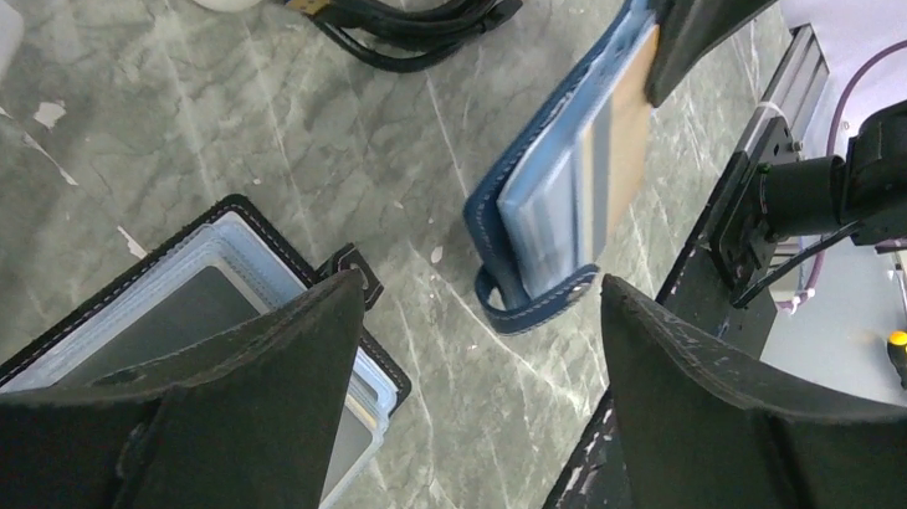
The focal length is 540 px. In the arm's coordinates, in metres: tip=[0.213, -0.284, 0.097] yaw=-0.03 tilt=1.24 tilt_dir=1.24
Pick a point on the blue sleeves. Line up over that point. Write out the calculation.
Blue sleeves: at (543, 180)
Spot straight below the gripper: (347, 300)
Offset right in the image ≈ 0.004 m
Offset up in the image ≈ 0.026 m
Image right, in the arm's axes = (cos(yaw), sin(yaw)) = (cos(-0.03), sin(-0.03)) = (1.000, -0.030)
Image up, in the arm's axes = (-sin(yaw), cos(yaw)) = (0.030, 1.000)
Move = offset right · image right + offset up · image up = 0.004 · (1.000, -0.030) + 0.026 · (0.030, 1.000) = (0.005, 0.026) m
Goal = tip + move = (0.213, -0.284) + (0.005, 0.026) = (0.218, -0.258) m
Length of the move = √(0.005² + 0.026²) = 0.026 m
Lined up before moving (within 0.02 m)? 0.026 ≥ 0.02, so no
